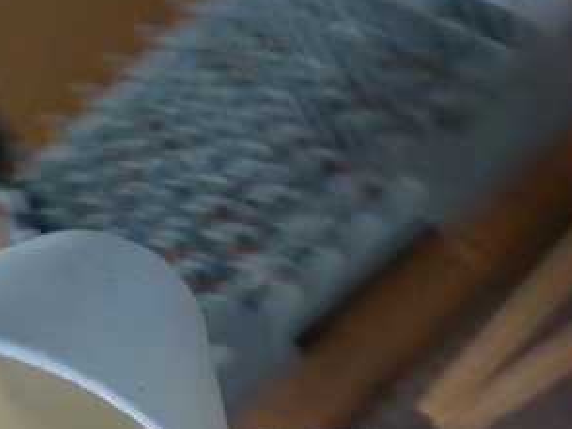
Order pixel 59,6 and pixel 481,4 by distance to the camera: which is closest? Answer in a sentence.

When pixel 59,6 and pixel 481,4 are compared by distance to the camera, the closer is pixel 481,4.

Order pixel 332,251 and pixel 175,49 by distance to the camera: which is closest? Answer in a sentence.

When pixel 332,251 and pixel 175,49 are compared by distance to the camera, the closer is pixel 332,251.

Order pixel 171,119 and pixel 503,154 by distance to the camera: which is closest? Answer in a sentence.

When pixel 171,119 and pixel 503,154 are compared by distance to the camera, the closer is pixel 503,154.

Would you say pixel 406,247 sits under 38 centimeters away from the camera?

Nope

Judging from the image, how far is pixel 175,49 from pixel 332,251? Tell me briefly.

The distance separating pixel 175,49 and pixel 332,251 is roughly 48.7 centimeters.

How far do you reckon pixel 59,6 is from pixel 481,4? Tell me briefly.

Pixel 59,6 and pixel 481,4 are 54.4 centimeters apart.

